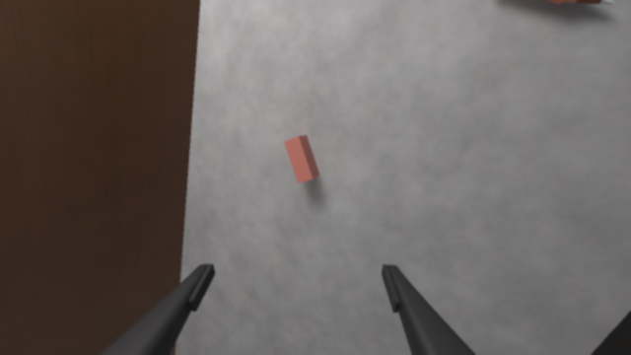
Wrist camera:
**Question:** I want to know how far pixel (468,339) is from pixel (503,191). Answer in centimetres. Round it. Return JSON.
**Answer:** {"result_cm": 20}

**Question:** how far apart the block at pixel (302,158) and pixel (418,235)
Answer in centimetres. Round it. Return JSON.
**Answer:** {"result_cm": 19}

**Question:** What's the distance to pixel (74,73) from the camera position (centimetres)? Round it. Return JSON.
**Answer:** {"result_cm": 48}

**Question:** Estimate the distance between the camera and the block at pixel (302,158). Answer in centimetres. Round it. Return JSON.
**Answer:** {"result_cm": 33}

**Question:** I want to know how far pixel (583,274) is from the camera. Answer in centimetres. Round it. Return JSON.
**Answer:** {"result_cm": 25}

